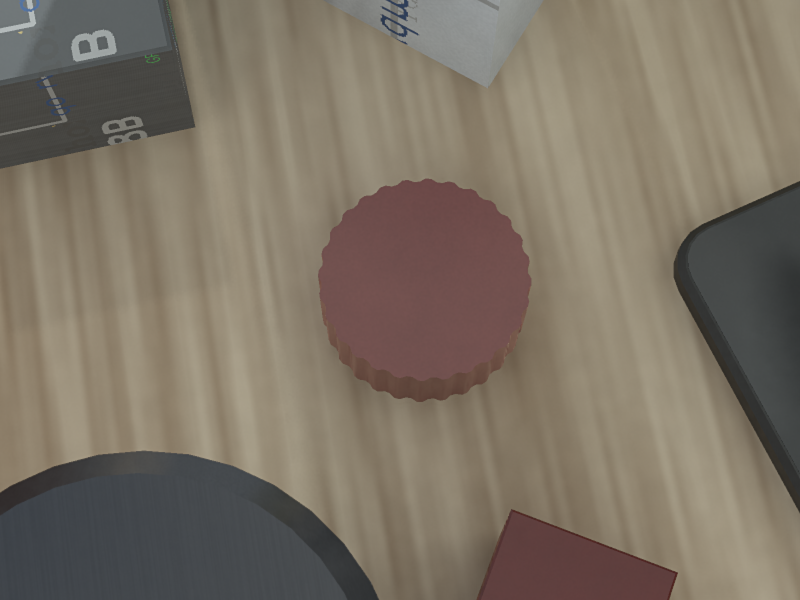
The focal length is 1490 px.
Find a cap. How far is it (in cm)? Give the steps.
Pixel: (424, 289)
Endpoints: (419, 182), (431, 398)
Apparent size = √((431 − 419)² + (398 − 182)²) = 216 px
True size ≈ 4.6 cm
Distance = focal length × true size ÷ apparent size = 1490 × 4.6 ÷ 216 = 31.7 cm
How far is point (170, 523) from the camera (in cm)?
20.4
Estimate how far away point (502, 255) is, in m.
0.314
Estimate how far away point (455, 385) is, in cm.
31.6
